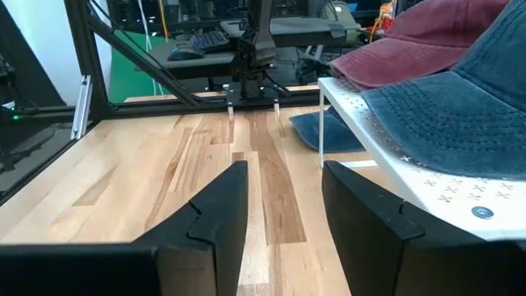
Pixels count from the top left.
When a scanner sweeps this picture from top to bottom, does it reach the maroon hat later than the blue cap at (476, 118)? Answer: no
Cropping slivers off the image's upper edge, which object is lost sooner, the maroon hat or the blue cap at (476, 118)? Answer: the maroon hat
In a camera coordinate system whose z axis points into the scene, would the maroon hat sit at a lower z than the blue cap at (476, 118)? Answer: no
If they were exactly equal in size, which would fill more of the frame: the maroon hat or the blue cap at (476, 118)? Answer: the blue cap
If I widen the canvas only on the side where the maroon hat lies relative to the gripper, do I extend the right or left edge? Answer: right
If arms enter from the left and right edges of the photo and the nearer arm always does the grasp, should the right arm take the blue cap at (476, 118)? Answer: yes
